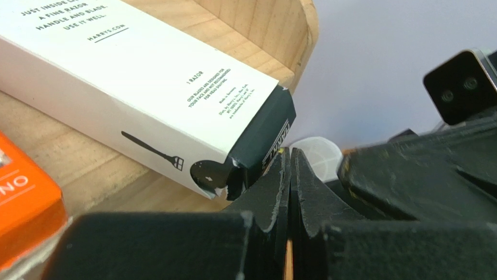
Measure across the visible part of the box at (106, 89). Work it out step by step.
Real size ≈ 6.2 cm
Edges: (84, 133), (145, 13)
Size in pixels = √((145 - 84)² + (133 - 13)²) = 135 px
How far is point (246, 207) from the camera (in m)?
0.082
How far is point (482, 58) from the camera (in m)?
0.192
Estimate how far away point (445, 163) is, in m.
0.095
